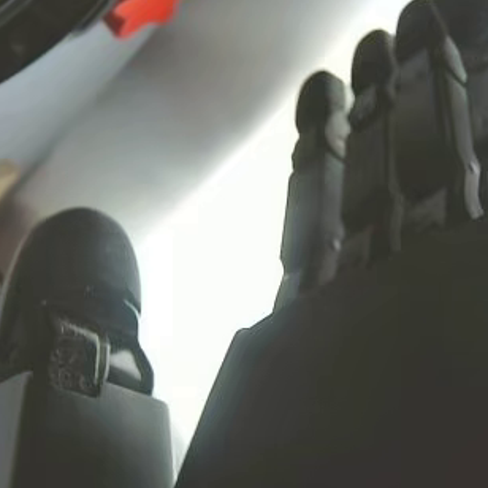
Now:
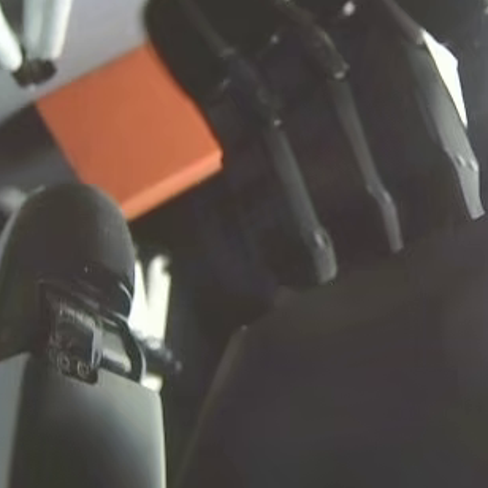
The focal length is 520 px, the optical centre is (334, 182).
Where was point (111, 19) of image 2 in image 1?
out of view
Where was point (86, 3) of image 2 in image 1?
out of view
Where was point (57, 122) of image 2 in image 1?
out of view
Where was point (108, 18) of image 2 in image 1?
out of view
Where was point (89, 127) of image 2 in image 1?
out of view
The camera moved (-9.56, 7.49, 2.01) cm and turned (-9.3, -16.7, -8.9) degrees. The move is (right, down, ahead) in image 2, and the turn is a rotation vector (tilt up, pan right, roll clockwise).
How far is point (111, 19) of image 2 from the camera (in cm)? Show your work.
In image 1: out of view, so can't triangulate
Depth: about 34.4 cm
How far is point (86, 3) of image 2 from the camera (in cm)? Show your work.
In image 1: out of view, so can't triangulate
Depth: about 31.2 cm
